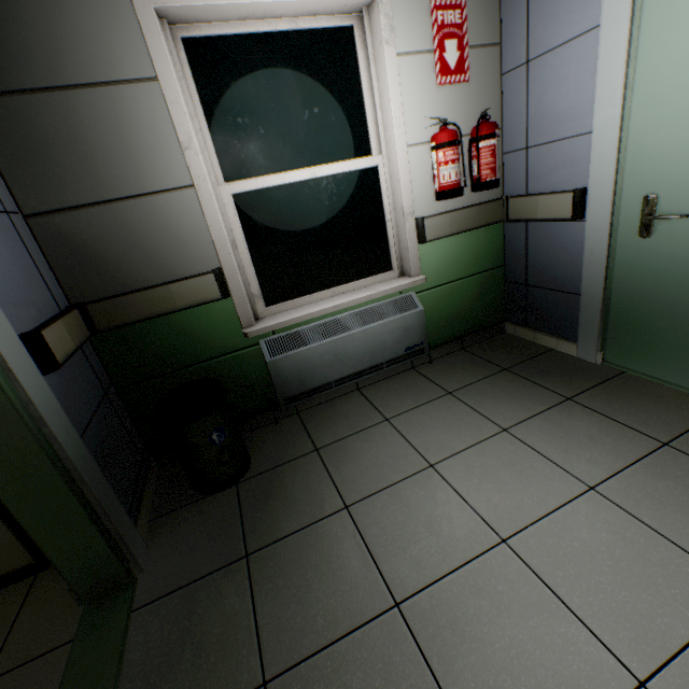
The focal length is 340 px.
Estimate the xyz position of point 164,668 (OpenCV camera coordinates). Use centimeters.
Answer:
(-64, 116, 123)

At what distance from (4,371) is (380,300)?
2.04 m

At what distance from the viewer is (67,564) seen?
4.60 feet

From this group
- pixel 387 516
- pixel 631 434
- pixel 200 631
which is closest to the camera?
pixel 200 631

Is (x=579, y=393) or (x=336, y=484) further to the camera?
(x=579, y=393)

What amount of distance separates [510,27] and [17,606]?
4175mm

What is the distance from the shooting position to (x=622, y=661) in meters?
1.01

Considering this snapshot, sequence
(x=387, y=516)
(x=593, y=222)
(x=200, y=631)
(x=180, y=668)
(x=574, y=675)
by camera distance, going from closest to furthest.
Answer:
(x=574, y=675), (x=180, y=668), (x=200, y=631), (x=387, y=516), (x=593, y=222)

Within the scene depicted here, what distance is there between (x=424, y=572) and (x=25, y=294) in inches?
80.1

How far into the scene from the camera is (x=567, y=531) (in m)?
1.39

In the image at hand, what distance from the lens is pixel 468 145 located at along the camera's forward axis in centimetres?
241

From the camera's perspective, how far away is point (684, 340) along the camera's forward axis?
1882 mm

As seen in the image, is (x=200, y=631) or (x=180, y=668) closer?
(x=180, y=668)

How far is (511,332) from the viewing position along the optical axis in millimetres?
3033

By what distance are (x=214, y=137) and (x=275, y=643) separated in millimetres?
2480

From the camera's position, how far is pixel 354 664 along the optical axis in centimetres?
113

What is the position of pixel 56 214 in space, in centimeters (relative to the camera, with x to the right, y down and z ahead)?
(-145, -65, 174)

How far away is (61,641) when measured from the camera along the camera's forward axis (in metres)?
1.39

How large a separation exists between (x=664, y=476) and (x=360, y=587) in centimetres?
141

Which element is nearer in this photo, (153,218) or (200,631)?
(200,631)

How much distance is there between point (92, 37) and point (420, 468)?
2.63 m

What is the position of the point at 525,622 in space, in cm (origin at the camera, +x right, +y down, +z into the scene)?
(60, 92, 114)

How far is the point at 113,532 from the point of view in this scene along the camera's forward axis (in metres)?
1.49
